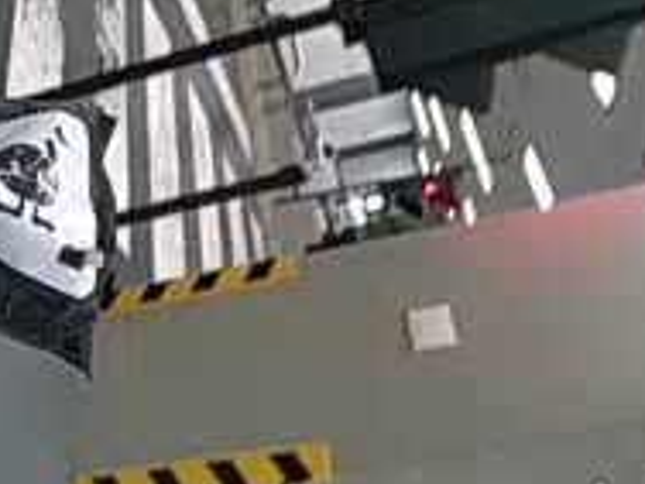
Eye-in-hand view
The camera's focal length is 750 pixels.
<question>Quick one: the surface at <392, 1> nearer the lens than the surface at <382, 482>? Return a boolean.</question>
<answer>True</answer>
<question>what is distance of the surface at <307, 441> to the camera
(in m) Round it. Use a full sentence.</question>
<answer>The camera's distance to the surface at <307, 441> comes out to 2.2 m.</answer>
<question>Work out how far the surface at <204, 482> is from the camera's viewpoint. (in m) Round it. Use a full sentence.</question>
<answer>Seen from the camera, the surface at <204, 482> lies at a depth of 2.2 m.</answer>
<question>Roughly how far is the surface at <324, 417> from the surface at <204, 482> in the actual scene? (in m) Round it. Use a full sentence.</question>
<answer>The 3D distance between the surface at <324, 417> and the surface at <204, 482> comes to 0.4 m.</answer>
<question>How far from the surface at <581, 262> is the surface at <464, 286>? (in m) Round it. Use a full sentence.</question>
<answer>From the surface at <464, 286> to the surface at <581, 262> it is 0.3 m.</answer>
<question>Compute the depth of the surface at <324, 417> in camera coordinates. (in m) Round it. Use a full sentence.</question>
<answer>The camera sees the surface at <324, 417> at a depth of 2.2 m.</answer>
